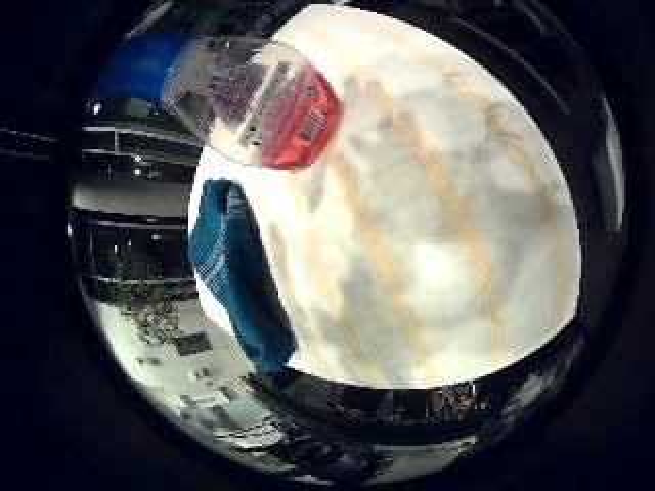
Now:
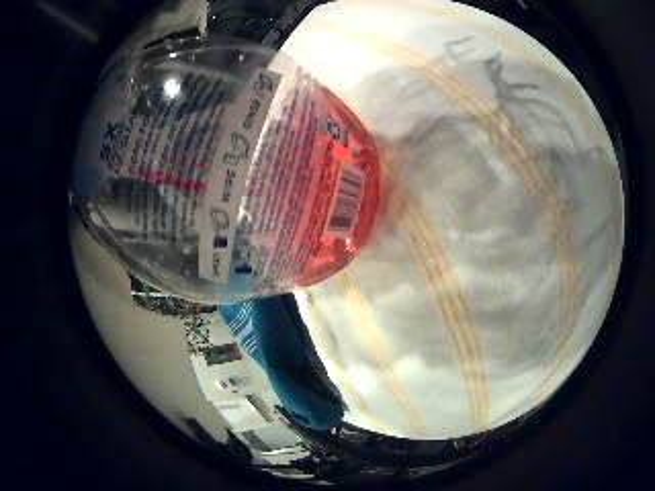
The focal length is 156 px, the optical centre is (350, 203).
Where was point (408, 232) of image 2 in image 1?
[329, 153]
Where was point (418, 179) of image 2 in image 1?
[337, 126]
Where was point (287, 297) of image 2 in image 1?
[253, 226]
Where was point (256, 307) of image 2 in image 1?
[228, 227]
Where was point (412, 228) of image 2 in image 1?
[331, 151]
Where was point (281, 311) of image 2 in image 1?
[247, 233]
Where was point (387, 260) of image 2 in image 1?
[318, 172]
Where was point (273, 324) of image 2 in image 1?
[239, 240]
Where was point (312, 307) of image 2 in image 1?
[271, 228]
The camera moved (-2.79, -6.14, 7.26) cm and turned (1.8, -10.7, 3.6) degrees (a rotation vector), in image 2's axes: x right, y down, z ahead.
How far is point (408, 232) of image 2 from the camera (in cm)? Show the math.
In image 1: (329, 153)
Lens distortion: small
With the camera's turn undone = (329, 153) rotated by (-1.8, 10.7, -3.6) degrees = (355, 159)
Shift in y = 159 − 232 = -73 px
Pixels from centre = 159 − 203 = -44 px
Depth = (focal length × move down − pixels from centre × move ahead) ÷ shift = (156 × (-6.14) − (-44) × 7.26) ÷ (-73) = (-957.84 − (-319.44)) ÷ (-73) = -638.4 ÷ (-73) = 8.7 cm
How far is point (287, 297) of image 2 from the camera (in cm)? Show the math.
In image 1: (253, 226)
Lens distortion: too large to triangulate
Depth ≈ 15.7 cm
